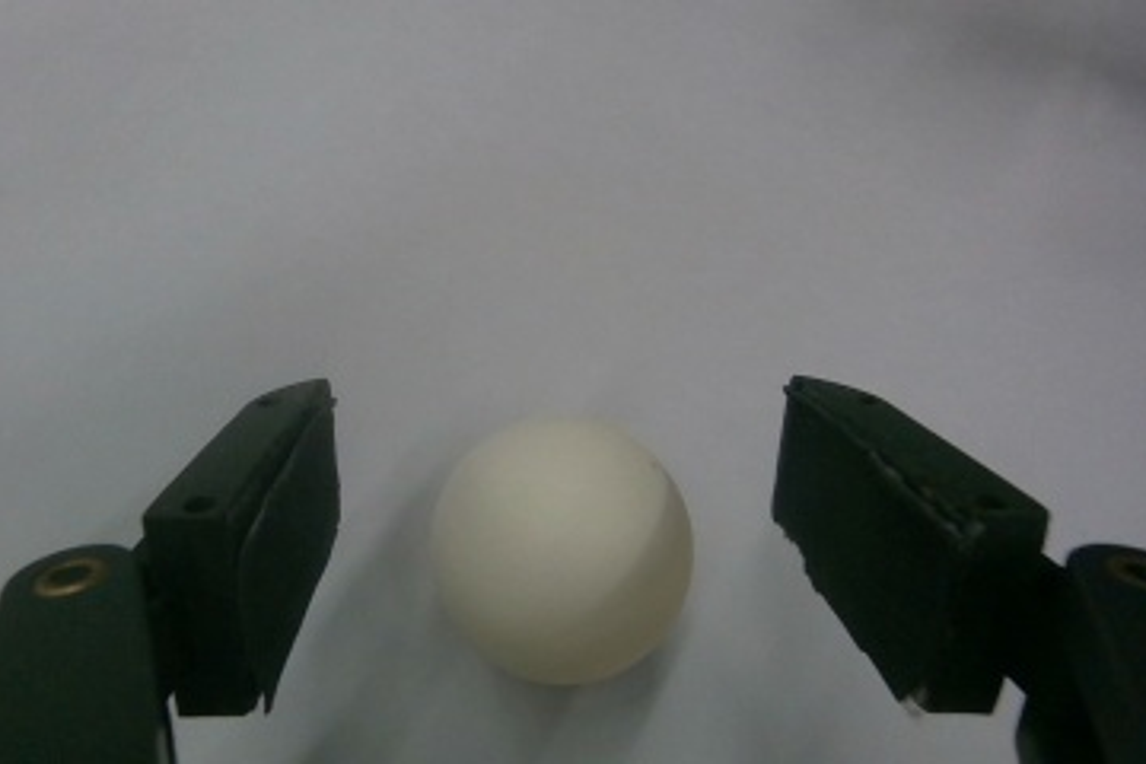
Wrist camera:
Side to side, the width of the white ball is about 0.039 meters.
The camera sees the white ball at a depth of 0.094 meters.
